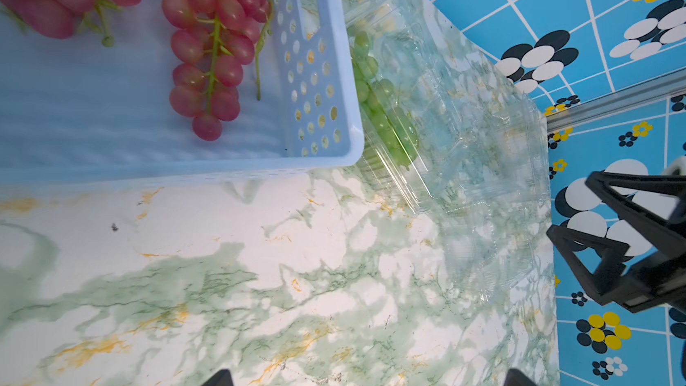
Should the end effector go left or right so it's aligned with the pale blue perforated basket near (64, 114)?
I'm going with left.

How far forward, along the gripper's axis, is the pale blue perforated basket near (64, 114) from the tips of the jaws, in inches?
4.2 in from the fingertips.

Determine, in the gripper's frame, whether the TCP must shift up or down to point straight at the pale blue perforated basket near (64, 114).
It's up.

